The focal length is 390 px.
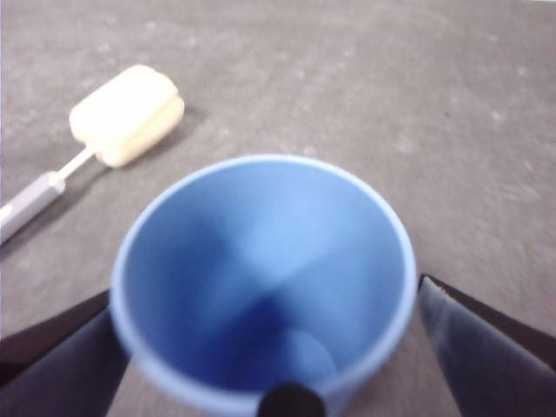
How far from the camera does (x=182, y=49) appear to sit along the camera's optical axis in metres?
0.436

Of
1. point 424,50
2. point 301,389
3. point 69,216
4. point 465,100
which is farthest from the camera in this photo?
point 424,50

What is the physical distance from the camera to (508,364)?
0.076m

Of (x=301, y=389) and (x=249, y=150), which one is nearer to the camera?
(x=301, y=389)

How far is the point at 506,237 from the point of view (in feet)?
0.775

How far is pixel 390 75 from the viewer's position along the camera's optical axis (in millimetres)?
374

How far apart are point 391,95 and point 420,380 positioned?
0.807ft

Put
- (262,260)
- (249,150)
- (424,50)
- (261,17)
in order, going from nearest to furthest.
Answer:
(262,260), (249,150), (424,50), (261,17)

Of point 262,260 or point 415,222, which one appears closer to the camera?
point 262,260

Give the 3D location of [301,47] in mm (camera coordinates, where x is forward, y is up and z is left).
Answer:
(424, 173, -17)

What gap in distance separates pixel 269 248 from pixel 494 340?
0.088m

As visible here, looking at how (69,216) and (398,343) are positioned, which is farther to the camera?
(69,216)

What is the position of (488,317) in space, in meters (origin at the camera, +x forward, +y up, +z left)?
(0.085, -0.024, -0.044)

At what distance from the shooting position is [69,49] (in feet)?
1.489

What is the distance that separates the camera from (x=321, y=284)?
15.5 centimetres

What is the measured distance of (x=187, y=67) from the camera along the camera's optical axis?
16.05 inches

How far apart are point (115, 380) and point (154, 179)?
0.702ft

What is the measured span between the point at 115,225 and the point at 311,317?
15.9 cm

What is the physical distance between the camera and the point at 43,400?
2.75 inches

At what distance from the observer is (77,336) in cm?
8.0

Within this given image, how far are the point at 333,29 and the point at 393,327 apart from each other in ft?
1.402

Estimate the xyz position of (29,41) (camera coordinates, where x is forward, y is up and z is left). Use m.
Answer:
(0.477, 0.203, 0.311)

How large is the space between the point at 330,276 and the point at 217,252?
4.4 cm
